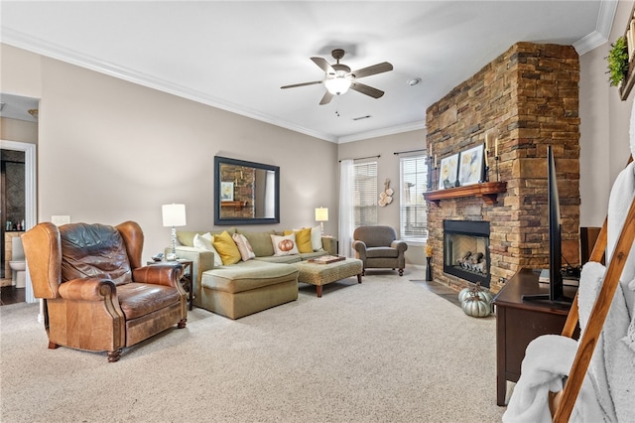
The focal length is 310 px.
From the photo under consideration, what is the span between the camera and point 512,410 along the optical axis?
1089mm

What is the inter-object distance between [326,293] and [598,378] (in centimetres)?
350

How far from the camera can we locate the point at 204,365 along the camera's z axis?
227 cm

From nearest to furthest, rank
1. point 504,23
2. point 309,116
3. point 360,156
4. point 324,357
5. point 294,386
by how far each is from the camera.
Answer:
point 294,386, point 324,357, point 504,23, point 309,116, point 360,156

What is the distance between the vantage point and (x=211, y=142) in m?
4.82

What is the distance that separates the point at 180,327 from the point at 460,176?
12.5 ft

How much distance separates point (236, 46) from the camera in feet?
10.8

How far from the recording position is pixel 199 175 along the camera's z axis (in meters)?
4.67

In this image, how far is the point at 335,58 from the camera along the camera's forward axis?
11.2 ft

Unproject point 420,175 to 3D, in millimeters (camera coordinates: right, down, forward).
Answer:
(2033, -717, 6211)

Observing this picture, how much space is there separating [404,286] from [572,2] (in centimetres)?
360

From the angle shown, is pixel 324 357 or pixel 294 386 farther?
pixel 324 357

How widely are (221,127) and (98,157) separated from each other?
180 cm

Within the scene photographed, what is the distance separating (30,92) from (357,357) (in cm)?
409

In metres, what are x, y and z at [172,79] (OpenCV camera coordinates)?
(-1.91, -1.73, 4.13)

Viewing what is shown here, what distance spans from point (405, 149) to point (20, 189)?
7.68 metres

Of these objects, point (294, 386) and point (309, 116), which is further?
point (309, 116)

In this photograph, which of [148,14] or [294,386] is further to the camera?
[148,14]

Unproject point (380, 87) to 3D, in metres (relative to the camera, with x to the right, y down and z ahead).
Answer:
(0.88, -1.73, 4.40)

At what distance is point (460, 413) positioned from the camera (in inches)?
67.1

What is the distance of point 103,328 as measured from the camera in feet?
7.76

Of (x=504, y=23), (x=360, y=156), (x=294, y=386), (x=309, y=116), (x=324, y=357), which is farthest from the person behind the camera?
(x=360, y=156)

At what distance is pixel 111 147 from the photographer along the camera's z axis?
3.76 m
